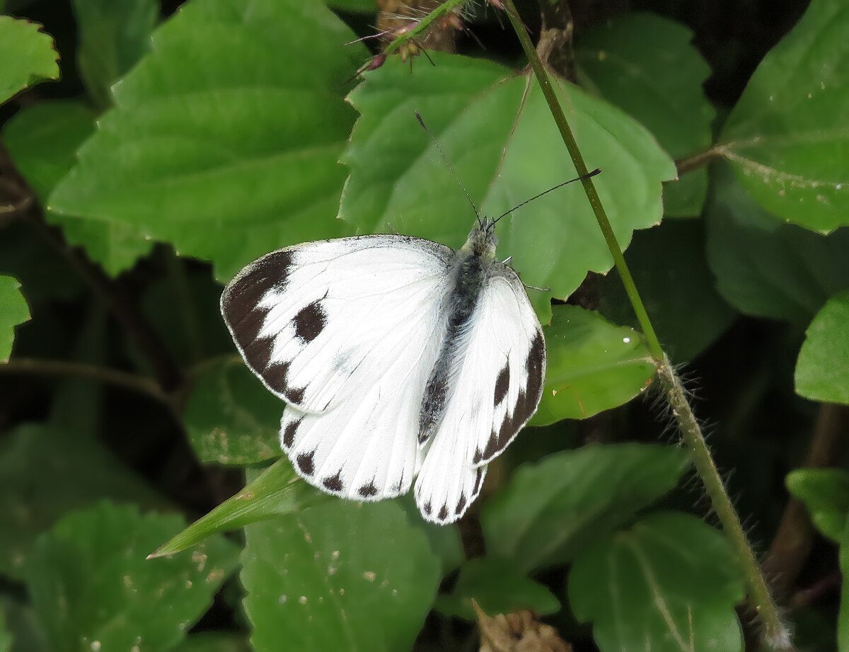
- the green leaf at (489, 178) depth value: 13.8 cm
